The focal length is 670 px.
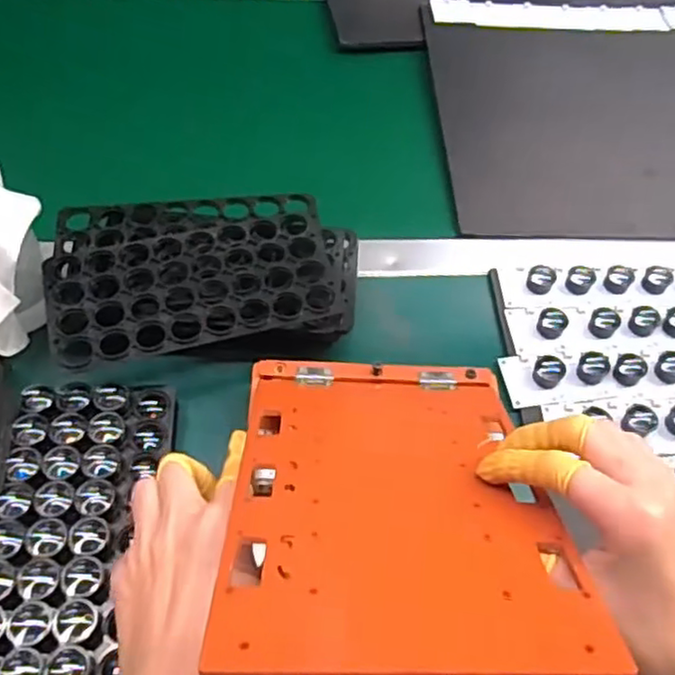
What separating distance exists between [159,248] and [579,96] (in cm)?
49.5

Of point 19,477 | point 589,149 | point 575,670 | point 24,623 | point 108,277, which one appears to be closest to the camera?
point 575,670

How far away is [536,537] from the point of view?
1.012ft

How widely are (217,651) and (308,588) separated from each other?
4.6cm

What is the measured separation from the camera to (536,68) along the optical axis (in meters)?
0.739

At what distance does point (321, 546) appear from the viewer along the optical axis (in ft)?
0.980

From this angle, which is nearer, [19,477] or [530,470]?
[530,470]

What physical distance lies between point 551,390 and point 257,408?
0.733 ft

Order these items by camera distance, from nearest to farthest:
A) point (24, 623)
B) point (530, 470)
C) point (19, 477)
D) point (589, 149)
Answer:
point (530, 470) < point (24, 623) < point (19, 477) < point (589, 149)

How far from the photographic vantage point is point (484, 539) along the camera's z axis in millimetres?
307

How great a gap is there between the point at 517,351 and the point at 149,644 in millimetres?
336

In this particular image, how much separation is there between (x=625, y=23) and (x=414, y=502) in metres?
0.702

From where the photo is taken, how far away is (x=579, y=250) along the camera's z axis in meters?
0.571

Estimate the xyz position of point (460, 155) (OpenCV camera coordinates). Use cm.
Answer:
(12.0, -17.5, 64.3)

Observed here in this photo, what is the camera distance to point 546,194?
624 millimetres

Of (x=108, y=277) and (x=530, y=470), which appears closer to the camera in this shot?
(x=530, y=470)

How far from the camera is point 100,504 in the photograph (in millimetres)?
403

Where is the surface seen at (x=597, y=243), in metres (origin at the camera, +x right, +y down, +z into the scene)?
(0.227, -0.082, 0.579)

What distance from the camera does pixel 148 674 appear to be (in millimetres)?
288

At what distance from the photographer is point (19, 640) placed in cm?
35.9

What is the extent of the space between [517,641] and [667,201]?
1.654 ft

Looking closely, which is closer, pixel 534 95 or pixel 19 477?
pixel 19 477

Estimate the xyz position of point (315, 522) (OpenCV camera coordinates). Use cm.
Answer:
(-1.0, 8.7, 31.4)
